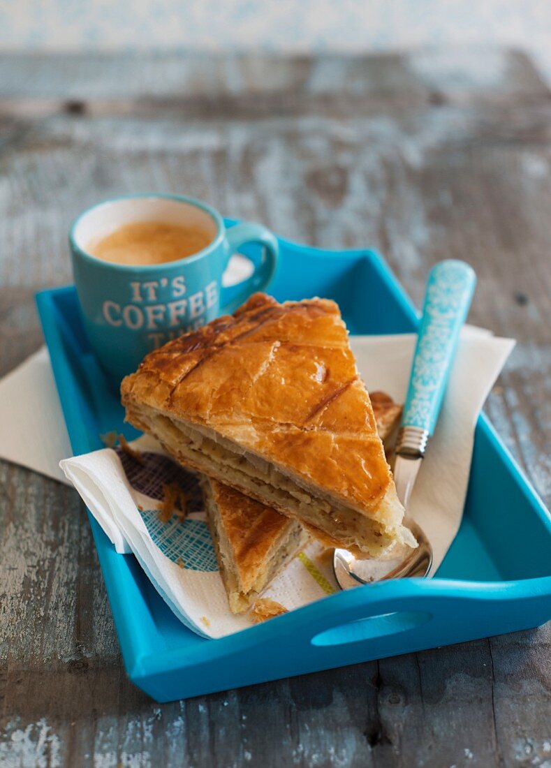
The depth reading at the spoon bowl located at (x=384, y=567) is 41.3cm.
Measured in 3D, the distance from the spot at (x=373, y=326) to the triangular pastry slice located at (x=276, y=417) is 13.6cm.
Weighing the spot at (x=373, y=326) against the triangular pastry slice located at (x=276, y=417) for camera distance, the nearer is the triangular pastry slice located at (x=276, y=417).
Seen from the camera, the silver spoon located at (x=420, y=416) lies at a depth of 44.3cm.
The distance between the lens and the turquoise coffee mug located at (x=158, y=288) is 44.8cm.
